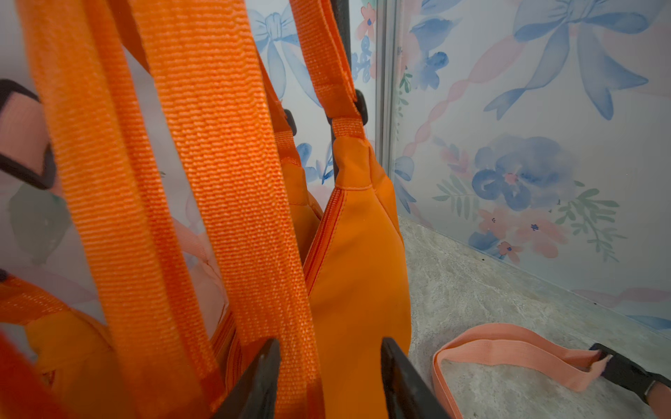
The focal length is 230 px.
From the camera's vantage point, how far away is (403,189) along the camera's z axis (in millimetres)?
643

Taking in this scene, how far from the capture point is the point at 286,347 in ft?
0.291

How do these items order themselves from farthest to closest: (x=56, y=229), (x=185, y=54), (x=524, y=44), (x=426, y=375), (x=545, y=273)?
(x=545, y=273) > (x=524, y=44) > (x=426, y=375) > (x=56, y=229) > (x=185, y=54)

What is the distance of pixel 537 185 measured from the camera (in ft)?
1.367

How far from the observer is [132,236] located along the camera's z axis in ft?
0.242

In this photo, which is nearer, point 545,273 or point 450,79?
point 450,79

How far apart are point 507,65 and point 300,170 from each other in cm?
40.2

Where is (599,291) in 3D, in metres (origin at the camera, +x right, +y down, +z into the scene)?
(0.481, 0.131, 0.419)

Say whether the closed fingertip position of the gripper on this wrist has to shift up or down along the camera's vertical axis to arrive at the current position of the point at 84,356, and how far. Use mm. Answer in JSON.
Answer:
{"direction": "down", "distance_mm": 29}

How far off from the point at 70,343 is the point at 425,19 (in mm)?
596

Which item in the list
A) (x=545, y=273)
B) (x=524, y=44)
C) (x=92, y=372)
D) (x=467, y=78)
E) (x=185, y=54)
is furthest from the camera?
(x=545, y=273)

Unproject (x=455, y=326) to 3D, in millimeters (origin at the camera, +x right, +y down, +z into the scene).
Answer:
(200, 170, 375)

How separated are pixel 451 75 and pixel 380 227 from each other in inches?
15.44

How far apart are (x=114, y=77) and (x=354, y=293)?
0.202 m

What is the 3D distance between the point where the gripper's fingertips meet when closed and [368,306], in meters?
0.139

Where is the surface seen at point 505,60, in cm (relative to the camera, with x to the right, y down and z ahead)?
(28.0, -22.8, 37.4)

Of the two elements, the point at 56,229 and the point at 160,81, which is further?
the point at 56,229

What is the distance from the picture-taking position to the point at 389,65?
1.609ft

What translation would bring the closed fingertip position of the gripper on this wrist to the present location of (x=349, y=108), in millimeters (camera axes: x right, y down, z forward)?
(11, -108, 42)

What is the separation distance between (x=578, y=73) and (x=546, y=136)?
0.085 meters

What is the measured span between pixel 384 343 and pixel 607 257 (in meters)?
0.533

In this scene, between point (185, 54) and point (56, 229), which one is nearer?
point (185, 54)

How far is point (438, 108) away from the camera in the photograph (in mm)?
481

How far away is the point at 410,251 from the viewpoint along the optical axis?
0.507 metres

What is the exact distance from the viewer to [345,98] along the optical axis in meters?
0.133

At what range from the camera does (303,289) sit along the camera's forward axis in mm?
87

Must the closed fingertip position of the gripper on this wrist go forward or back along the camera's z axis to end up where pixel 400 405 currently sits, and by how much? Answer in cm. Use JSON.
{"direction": "back", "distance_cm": 2.4}
